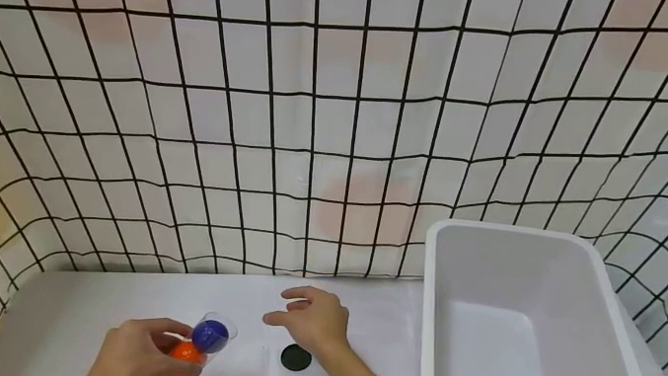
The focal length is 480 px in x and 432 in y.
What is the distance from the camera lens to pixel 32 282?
0.761 meters

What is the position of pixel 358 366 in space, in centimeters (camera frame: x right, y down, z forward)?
(2.5, 19.9, 46.2)

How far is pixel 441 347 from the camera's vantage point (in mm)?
660

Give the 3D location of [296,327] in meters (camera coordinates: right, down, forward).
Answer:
(-0.041, 0.173, 0.513)

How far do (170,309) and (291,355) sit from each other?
220 mm

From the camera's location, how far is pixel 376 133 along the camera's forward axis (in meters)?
0.604

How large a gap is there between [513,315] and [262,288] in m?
0.406

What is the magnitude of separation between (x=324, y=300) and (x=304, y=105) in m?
0.261

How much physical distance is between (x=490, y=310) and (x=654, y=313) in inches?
10.53

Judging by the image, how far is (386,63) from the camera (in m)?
0.551

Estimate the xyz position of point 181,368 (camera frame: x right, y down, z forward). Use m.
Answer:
(-0.167, 0.218, 0.490)

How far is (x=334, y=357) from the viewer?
18.49 inches

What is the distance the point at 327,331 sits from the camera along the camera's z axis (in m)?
0.494

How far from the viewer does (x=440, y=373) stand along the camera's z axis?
64.2cm

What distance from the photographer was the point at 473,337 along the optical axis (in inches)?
29.00

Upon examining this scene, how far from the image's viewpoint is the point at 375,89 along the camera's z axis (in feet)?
1.867
